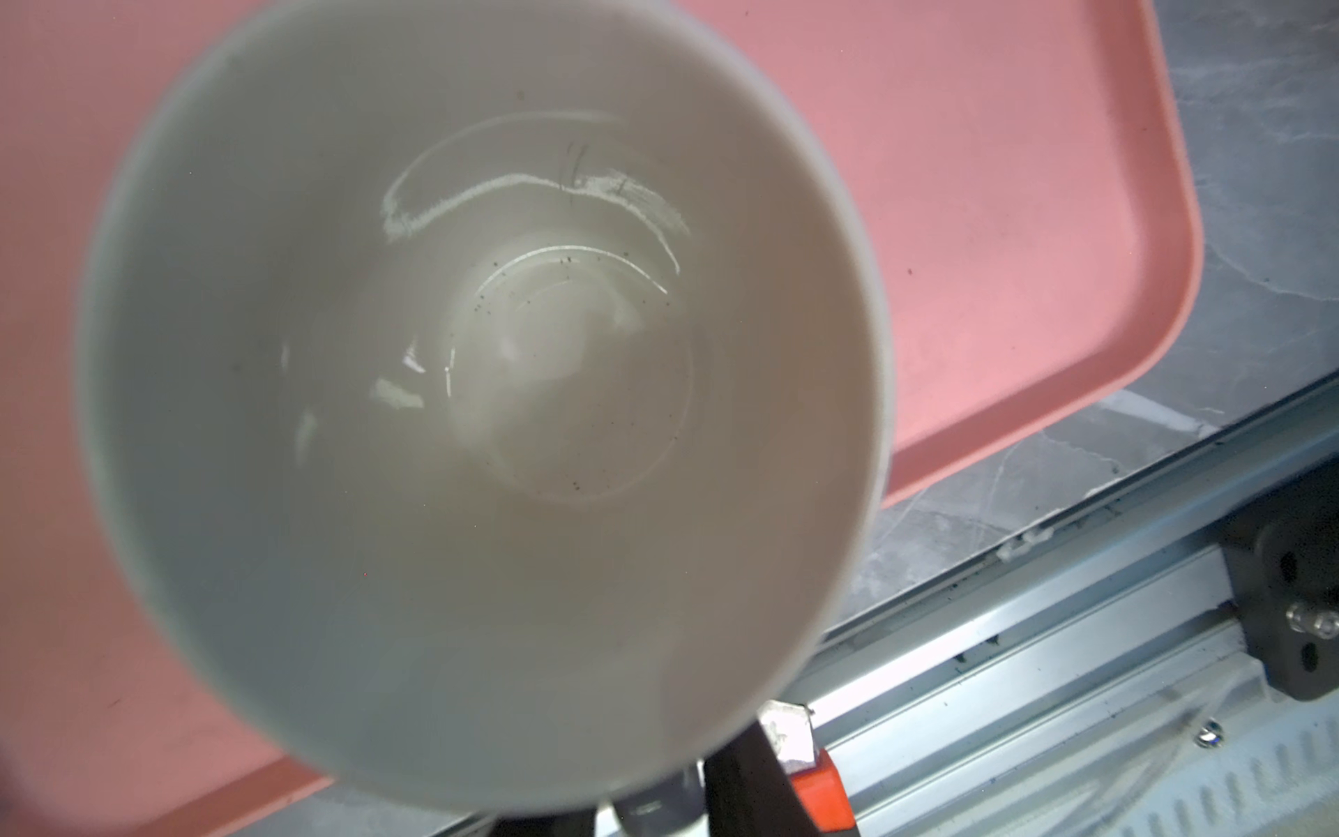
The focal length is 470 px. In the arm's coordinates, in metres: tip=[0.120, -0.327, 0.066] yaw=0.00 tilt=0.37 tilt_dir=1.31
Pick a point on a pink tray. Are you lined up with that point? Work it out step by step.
Pink tray: pixel (1015, 182)
Going straight down, the gripper lands at: (631, 565)
Gap right in the image ~ 0.114 m
Gap up in the image ~ 0.108 m
Image right, in the arm's axes = (cos(yaw), sin(yaw)) = (cos(0.00), sin(0.00)) = (1.000, 0.000)
Image up, in the arm's axes = (-sin(yaw), cos(yaw)) = (0.000, 1.000)
Move = gap right * image right + gap up * image up = 0.114 * (1.000, 0.000) + 0.108 * (0.000, 1.000) = (0.114, 0.108) m
Goal = tip + move = (0.120, -0.327) + (0.114, 0.108) = (0.234, -0.219) m
Distance to move = sqrt(0.114**2 + 0.108**2) = 0.157 m
Lined up (within 0.02 m)? 0.157 >= 0.02, so no
